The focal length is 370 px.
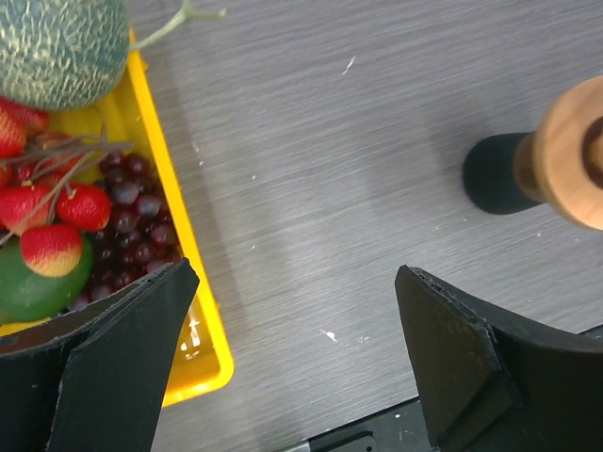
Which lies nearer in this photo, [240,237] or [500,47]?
[240,237]

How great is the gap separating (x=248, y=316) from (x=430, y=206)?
0.762 feet

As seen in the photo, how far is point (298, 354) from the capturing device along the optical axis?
0.396 m

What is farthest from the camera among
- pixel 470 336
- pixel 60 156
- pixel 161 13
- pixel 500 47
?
pixel 500 47

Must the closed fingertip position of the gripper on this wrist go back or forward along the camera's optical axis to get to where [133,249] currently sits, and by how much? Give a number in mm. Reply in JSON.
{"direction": "forward", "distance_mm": 173}

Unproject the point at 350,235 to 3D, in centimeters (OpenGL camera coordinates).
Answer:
(5.2, -0.9, -40.1)

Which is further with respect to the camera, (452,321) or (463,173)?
(463,173)

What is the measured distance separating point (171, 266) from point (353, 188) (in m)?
0.289

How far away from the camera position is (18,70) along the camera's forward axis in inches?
9.20

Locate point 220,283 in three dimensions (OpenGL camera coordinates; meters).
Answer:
(-0.086, -0.058, -0.385)

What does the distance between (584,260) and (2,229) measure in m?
0.583

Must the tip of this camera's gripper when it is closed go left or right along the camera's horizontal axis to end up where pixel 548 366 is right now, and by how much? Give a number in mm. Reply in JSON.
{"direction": "right", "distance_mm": 45}

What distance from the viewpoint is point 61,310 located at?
313 millimetres

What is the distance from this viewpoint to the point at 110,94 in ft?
1.183

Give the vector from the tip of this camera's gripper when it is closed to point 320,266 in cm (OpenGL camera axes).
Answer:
(2.3, -2.3, -24.8)

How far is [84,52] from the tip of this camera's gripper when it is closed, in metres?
0.218

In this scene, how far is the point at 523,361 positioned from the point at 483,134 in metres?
0.410

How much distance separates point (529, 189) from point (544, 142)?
0.208 feet

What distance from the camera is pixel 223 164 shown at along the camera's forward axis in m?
0.385

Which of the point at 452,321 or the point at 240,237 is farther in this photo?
the point at 240,237

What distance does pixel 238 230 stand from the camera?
387 mm

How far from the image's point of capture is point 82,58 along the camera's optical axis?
0.246 metres

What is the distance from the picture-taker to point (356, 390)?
15.89 inches

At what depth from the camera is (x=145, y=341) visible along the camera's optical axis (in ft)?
0.352

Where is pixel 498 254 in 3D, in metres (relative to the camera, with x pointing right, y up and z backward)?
(0.226, -0.031, -0.422)

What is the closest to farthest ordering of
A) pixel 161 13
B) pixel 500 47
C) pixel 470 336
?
pixel 470 336, pixel 161 13, pixel 500 47

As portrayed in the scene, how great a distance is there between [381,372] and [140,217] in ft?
0.970
